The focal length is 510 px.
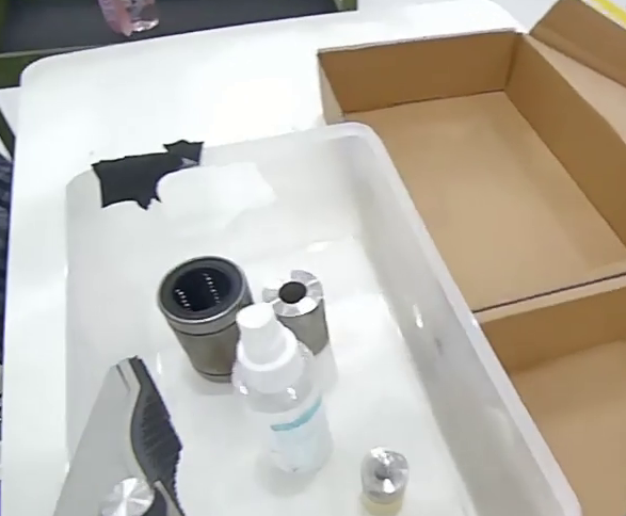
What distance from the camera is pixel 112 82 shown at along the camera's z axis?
621mm

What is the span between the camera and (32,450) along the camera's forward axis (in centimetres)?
33.7

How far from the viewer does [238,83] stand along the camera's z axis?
0.602 m

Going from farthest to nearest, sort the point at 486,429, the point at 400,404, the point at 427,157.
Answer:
the point at 427,157 > the point at 400,404 > the point at 486,429

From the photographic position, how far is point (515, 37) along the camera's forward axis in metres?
0.515

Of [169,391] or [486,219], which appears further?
[486,219]

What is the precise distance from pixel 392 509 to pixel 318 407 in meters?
0.074

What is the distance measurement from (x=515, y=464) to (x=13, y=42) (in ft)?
3.794

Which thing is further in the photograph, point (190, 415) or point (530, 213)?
point (530, 213)

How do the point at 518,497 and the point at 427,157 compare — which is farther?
the point at 427,157

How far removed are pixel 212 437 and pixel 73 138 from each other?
359 mm

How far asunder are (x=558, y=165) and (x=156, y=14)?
93.8cm

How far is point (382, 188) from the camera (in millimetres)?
344

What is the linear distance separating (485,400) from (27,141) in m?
0.511

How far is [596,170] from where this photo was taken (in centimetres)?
41.9

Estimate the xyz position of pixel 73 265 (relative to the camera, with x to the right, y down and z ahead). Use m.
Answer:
(-0.128, 0.006, 0.307)

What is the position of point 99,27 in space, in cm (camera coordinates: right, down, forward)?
(-39.7, -43.3, 111.2)

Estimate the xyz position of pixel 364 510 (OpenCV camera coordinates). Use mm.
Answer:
(26, 147, 284)

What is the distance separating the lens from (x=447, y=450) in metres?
0.299

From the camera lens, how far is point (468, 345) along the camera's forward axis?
0.808 feet

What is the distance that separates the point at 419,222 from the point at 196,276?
141 millimetres

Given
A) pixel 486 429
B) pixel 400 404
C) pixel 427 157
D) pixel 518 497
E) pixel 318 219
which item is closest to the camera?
pixel 518 497

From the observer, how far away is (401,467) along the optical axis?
25.5 cm
